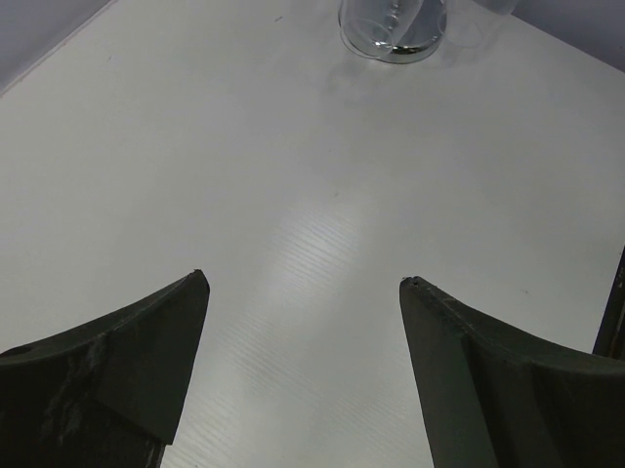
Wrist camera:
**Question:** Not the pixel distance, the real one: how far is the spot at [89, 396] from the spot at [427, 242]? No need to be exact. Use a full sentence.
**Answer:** The real-world distance between the spot at [89, 396] and the spot at [427, 242] is approximately 39 cm.

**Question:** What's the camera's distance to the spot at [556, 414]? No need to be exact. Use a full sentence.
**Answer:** The distance from the camera to the spot at [556, 414] is 6 cm.

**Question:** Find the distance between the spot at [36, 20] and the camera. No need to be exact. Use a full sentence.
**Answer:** The spot at [36, 20] appears at a camera distance of 44 cm.

